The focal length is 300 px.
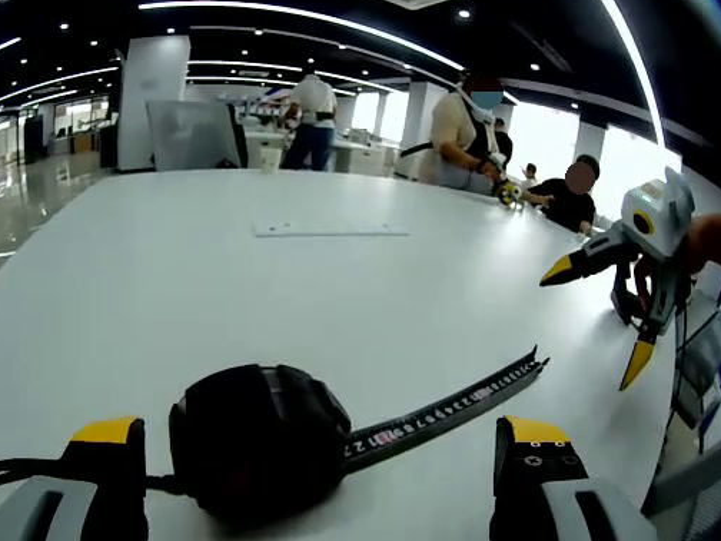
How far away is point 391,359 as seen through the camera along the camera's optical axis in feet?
0.909

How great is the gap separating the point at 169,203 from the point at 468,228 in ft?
2.491

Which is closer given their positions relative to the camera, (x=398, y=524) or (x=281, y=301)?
(x=398, y=524)

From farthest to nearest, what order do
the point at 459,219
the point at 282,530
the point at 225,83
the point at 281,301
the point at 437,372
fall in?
the point at 225,83
the point at 459,219
the point at 281,301
the point at 437,372
the point at 282,530

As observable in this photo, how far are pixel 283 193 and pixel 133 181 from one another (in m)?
0.537

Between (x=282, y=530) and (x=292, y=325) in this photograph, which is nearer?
(x=282, y=530)

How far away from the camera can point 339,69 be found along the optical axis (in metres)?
5.130

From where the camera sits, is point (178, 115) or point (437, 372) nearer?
point (437, 372)

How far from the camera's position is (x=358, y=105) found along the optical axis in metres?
5.246

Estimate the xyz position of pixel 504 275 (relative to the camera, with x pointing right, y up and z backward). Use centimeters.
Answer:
(27.7, -0.8, -53.3)

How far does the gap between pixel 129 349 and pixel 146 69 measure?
4087mm

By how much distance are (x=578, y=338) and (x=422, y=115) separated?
5.770 meters

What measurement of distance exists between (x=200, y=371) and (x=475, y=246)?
23.67 inches

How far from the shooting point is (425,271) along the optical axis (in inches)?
18.69

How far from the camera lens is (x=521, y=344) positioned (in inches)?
13.23

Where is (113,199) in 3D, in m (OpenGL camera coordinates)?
(-0.622, 0.190, -0.563)

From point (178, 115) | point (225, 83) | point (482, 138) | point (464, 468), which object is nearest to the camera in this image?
point (464, 468)

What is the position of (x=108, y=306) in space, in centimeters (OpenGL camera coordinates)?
(-28.0, -3.9, -24.7)

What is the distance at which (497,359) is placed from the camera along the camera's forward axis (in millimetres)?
300

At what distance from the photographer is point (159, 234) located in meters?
0.430

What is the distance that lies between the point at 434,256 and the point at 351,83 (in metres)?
5.942

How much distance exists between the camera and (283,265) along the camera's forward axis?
15.95 inches

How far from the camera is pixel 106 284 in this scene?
0.917 ft
